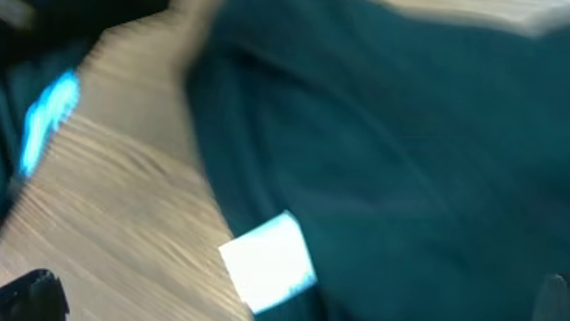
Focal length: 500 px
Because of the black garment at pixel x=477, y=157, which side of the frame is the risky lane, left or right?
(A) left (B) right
B
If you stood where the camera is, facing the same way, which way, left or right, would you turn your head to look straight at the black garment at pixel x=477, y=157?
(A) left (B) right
B
